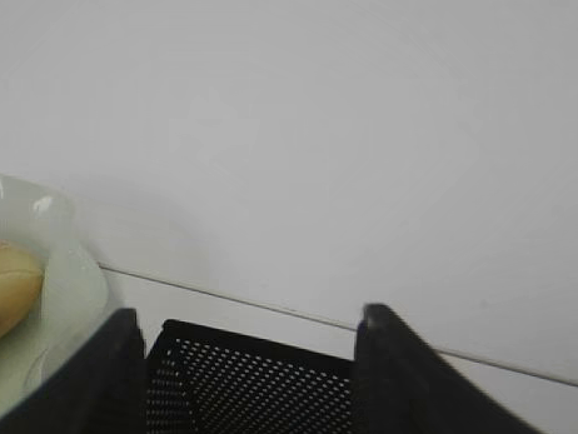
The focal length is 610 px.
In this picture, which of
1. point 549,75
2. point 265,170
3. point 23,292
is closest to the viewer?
point 23,292

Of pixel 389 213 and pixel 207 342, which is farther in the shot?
pixel 389 213

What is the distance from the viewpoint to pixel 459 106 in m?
0.42

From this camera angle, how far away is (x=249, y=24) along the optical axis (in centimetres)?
54.4

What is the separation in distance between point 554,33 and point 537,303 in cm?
26.3

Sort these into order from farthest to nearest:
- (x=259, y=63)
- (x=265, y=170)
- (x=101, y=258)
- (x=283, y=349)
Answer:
1. (x=259, y=63)
2. (x=265, y=170)
3. (x=101, y=258)
4. (x=283, y=349)

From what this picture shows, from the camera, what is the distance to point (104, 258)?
35.3 centimetres

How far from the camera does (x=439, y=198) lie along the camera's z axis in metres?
0.36

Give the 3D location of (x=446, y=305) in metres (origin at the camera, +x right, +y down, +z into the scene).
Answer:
(0.076, 0.043, 0.308)

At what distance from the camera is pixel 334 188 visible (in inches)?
14.82

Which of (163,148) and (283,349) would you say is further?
(163,148)

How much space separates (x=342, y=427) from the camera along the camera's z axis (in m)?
0.19

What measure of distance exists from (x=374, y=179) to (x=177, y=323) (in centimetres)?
22.5

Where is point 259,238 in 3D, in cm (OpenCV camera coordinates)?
(-1.7, 1.2, 35.2)

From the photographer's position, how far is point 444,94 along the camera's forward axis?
0.43 metres

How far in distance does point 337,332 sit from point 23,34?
46.0cm

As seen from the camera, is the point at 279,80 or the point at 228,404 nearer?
the point at 228,404

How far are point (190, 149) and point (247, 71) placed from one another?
0.10 metres

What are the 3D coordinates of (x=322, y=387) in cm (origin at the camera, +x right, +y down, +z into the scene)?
(0.9, 4.8, 17.6)

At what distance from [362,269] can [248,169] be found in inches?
4.39

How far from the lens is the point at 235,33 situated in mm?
535

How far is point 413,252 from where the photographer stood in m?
0.34
